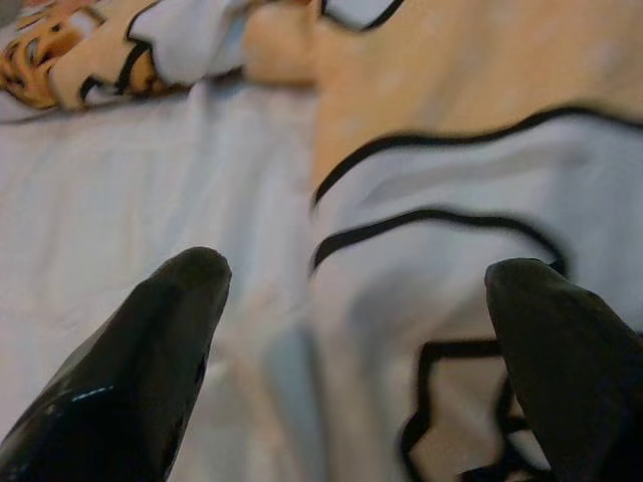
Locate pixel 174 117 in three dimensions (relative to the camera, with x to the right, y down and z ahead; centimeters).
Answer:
(-10.1, -8.6, 27.7)

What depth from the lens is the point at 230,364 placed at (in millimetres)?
151

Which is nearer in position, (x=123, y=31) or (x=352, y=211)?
(x=352, y=211)

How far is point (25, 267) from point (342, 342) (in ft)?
0.590

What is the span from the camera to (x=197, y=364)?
81 millimetres

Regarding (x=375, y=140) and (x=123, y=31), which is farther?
(x=123, y=31)

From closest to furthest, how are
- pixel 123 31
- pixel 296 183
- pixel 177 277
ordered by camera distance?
pixel 177 277
pixel 296 183
pixel 123 31

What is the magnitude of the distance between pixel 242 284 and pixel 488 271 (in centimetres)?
10.1

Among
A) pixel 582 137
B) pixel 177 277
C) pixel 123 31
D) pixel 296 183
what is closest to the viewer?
pixel 177 277

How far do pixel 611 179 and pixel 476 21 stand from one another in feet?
0.281

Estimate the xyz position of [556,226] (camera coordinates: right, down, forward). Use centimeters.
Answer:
(7.7, -0.6, 13.4)

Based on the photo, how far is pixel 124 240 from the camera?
20.5cm

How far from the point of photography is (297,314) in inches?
5.85

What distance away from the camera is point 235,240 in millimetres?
186

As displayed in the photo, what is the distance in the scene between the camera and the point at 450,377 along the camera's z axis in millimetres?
126

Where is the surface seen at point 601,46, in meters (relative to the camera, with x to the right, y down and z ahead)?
(0.103, -0.073, 0.149)

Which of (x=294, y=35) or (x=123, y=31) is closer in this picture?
(x=294, y=35)

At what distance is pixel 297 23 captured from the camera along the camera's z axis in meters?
0.214

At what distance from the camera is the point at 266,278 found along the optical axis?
0.166 meters

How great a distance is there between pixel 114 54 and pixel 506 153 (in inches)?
10.45

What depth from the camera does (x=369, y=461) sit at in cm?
12.6

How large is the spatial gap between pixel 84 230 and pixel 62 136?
149 millimetres
